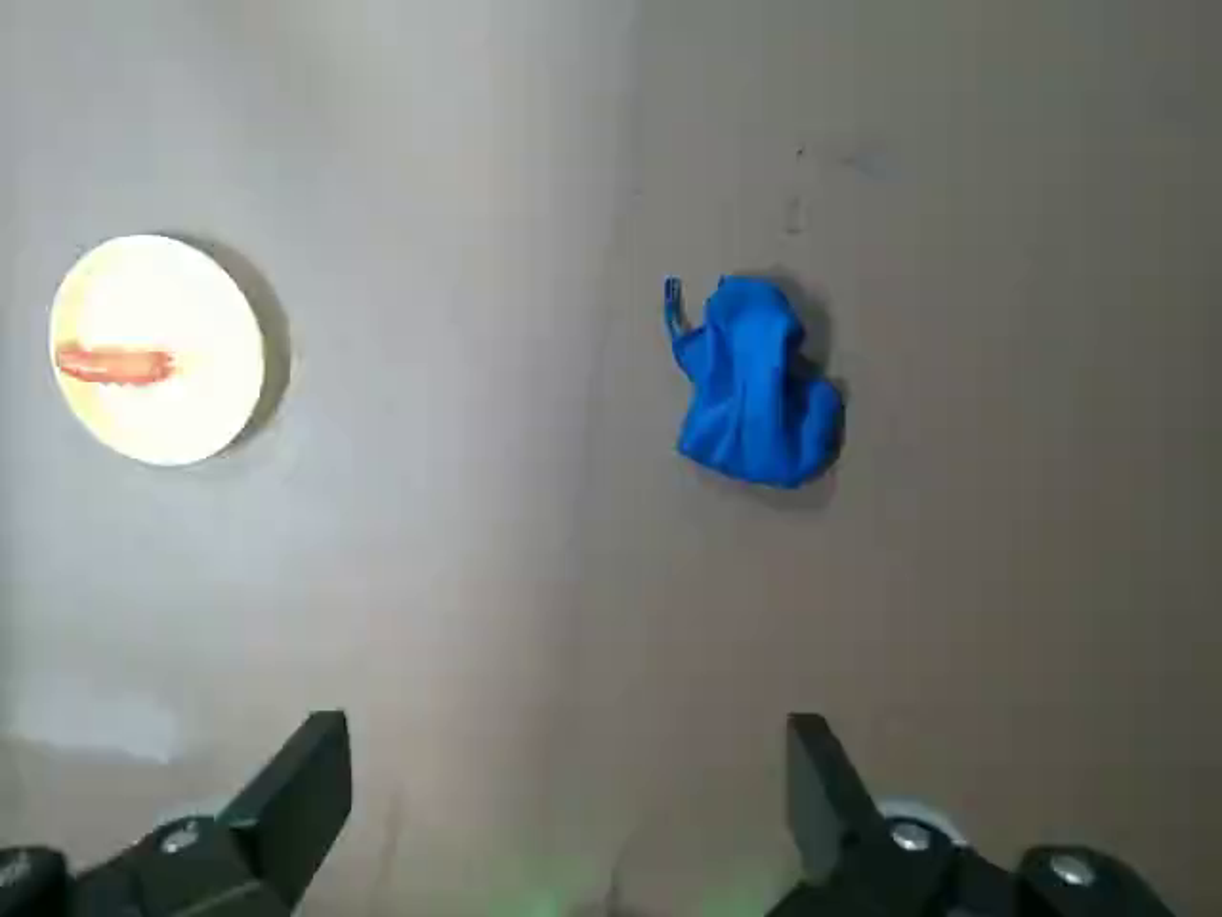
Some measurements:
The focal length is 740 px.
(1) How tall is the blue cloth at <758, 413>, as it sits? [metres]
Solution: 0.040
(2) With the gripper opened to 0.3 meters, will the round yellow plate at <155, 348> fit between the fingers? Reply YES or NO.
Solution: YES.
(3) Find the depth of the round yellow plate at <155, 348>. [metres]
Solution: 0.606
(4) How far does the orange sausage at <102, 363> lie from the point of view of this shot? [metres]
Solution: 0.584
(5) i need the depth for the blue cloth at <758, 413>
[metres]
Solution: 0.543
